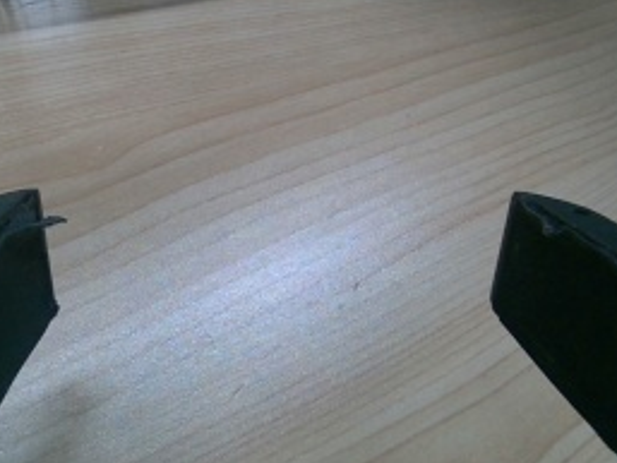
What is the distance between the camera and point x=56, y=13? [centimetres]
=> 18.7
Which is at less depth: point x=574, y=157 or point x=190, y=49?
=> point x=190, y=49
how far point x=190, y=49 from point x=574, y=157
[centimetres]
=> 16.4
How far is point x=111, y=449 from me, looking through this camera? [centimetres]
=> 11.8
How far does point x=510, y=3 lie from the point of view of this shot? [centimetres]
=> 28.8
